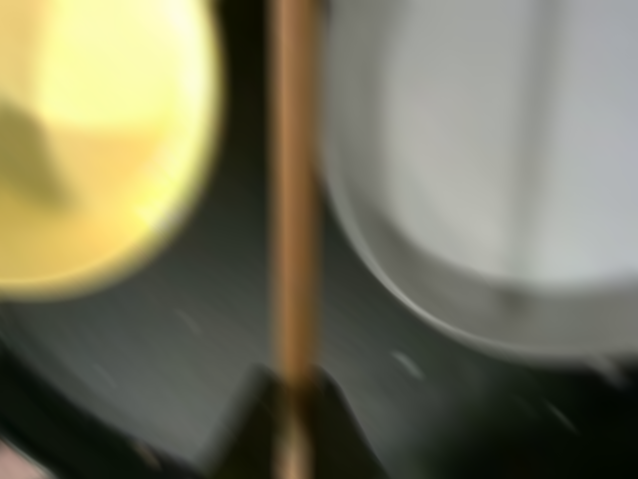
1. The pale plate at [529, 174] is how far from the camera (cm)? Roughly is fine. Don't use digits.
sixteen centimetres
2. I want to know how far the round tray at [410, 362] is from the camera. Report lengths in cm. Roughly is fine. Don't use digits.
nineteen centimetres
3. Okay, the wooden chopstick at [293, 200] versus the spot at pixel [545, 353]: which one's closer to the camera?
the wooden chopstick at [293, 200]
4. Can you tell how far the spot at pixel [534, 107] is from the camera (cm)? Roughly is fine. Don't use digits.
sixteen centimetres
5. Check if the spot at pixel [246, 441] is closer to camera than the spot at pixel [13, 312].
yes
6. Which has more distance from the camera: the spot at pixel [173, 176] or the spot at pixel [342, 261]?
the spot at pixel [342, 261]
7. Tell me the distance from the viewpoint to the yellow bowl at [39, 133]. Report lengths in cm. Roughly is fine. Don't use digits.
fifteen centimetres
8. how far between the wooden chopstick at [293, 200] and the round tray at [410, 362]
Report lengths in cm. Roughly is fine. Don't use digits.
thirteen centimetres
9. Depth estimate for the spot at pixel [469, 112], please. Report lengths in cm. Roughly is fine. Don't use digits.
fifteen centimetres
